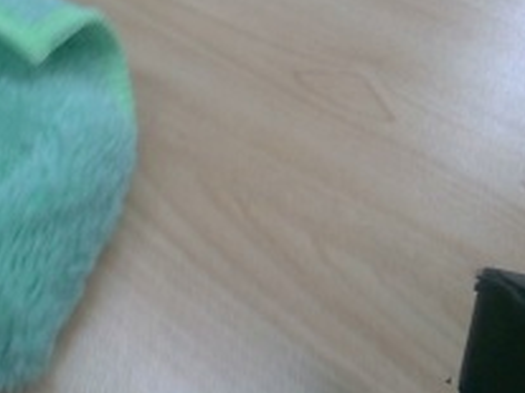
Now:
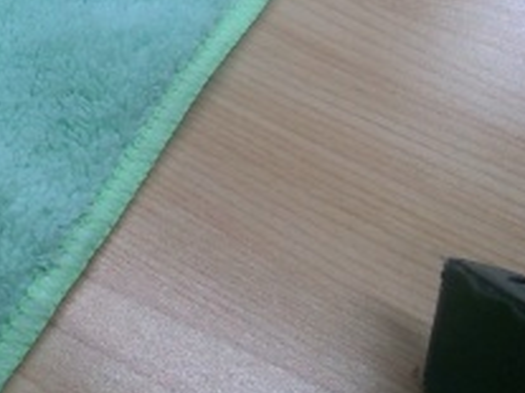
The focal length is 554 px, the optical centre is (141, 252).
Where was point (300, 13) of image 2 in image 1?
hidden
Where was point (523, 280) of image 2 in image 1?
on the gripper
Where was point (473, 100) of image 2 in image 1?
out of view
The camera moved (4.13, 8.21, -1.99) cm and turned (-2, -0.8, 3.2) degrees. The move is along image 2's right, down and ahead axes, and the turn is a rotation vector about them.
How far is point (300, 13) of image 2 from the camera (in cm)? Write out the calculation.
In image 1: hidden, so can't triangulate
Depth by eye ≈ 14.0 cm
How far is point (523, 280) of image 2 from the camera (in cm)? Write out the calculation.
In image 1: it moves with the camera, so can't triangulate
Depth by eye ≈ 7.8 cm
